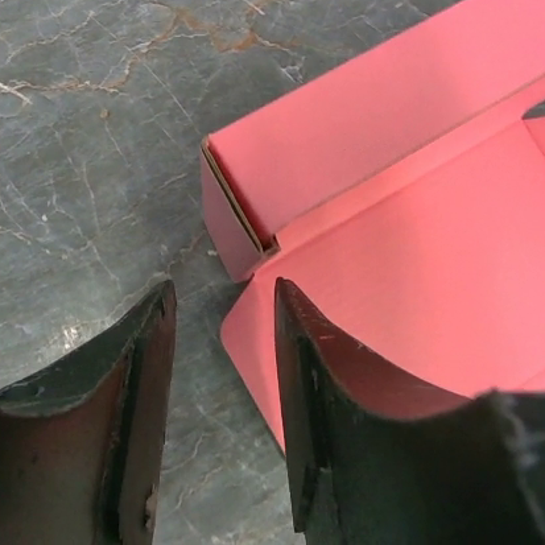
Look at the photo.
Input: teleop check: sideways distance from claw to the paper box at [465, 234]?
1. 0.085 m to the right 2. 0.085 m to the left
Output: 1
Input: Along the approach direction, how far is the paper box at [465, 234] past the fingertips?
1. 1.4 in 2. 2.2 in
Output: 1
